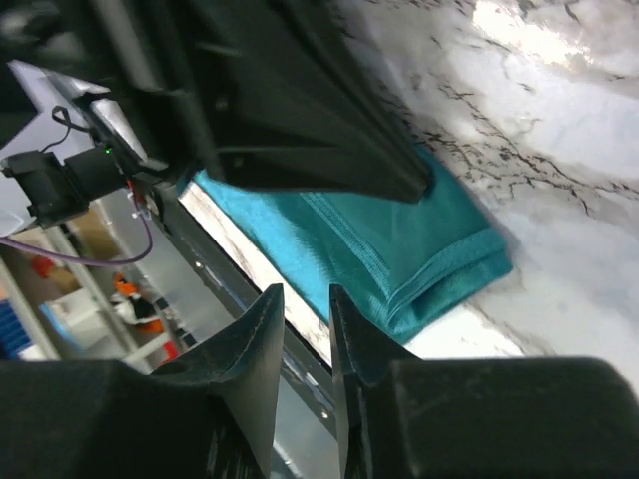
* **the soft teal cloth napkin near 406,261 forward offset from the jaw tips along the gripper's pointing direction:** 0.020m
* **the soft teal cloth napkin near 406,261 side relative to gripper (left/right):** right
